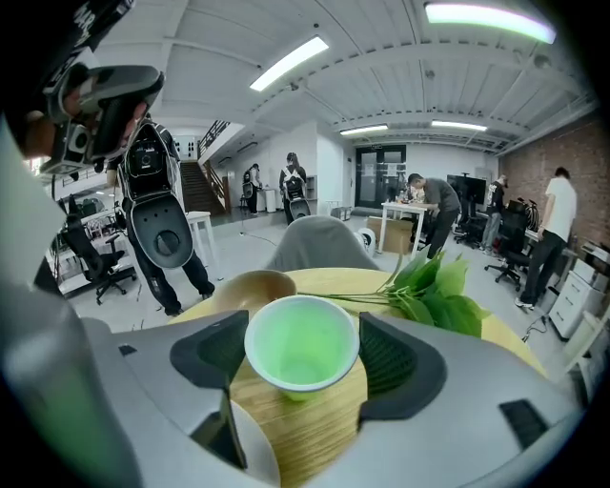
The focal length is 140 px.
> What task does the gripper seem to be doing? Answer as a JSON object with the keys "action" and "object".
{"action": "grasping or holding", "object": "cup"}
> Hey, which is nearer the camera, the bowl at [242, 285] or point [344, 213]?
The bowl at [242, 285]
> Looking at this photo, would you say point [222, 157] is nearer to the camera than point [404, 134]? Return a boolean.
False
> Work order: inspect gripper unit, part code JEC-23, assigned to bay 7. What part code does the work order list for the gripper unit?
JEC-23
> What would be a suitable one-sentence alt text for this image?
A gripper's two jaws reach around a light green cup above a round wooden table in a busy workspace.
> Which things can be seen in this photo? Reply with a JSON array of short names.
["gripper jaws", "cup", "bowl", "leafy sprig", "round wooden table", "grey chair", "office chairs", "people", "ceiling lights", "staircase", "brick wall"]
